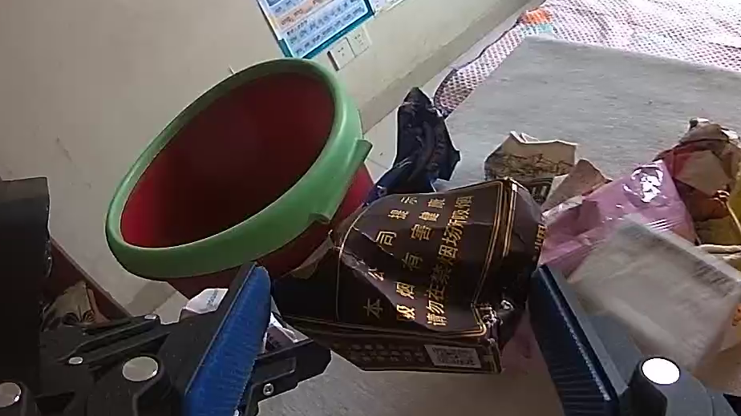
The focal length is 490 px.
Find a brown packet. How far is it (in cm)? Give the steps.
Pixel: (430, 276)
Endpoints: (310, 272), (529, 278)
Apparent size = √((529 - 310)² + (278 - 272)²) = 219 px
Actual size ≈ 5.2 cm
Distance = focal length · actual size / apparent size = 490 · 5.2 / 219 = 11.6 cm
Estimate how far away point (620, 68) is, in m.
0.387
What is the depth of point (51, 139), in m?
1.172
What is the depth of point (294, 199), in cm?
31.3
